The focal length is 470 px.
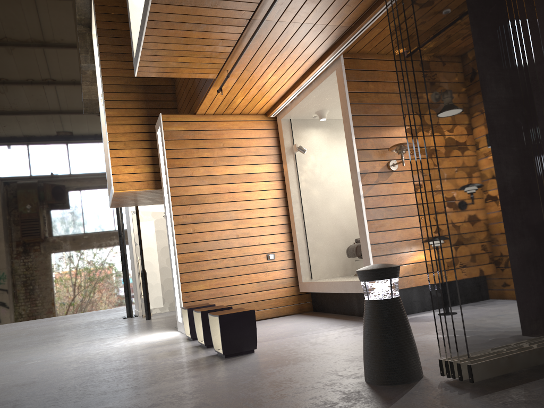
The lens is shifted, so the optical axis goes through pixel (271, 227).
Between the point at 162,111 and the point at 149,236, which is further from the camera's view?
the point at 149,236

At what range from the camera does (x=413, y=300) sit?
5.50m

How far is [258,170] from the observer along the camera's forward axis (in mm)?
7036

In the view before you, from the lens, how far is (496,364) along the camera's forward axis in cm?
253

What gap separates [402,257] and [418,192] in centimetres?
268

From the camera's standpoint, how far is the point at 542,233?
9.10 ft

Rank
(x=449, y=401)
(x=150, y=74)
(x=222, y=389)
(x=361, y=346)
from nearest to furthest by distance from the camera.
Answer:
(x=449, y=401) → (x=222, y=389) → (x=361, y=346) → (x=150, y=74)

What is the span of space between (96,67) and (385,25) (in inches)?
243

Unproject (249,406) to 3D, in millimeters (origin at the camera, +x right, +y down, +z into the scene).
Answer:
(-127, 1009, 2651)

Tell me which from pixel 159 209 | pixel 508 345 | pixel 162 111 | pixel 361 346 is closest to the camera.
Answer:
pixel 508 345

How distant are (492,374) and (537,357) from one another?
1.11 ft

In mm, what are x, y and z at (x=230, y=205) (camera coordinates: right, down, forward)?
(-604, -322, 6818)

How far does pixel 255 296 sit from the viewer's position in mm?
6787

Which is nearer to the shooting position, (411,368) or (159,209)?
(411,368)

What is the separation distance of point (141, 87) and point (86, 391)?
5.54m

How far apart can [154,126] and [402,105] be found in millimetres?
5726

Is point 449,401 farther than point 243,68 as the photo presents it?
No

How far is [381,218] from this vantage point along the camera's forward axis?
208 inches

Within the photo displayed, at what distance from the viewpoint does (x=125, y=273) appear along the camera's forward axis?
35.6ft

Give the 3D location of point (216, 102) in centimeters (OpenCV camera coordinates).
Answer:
(-76, -171, 641)

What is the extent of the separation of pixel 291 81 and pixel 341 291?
2741 mm

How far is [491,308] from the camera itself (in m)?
2.57

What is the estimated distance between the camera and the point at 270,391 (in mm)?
2908
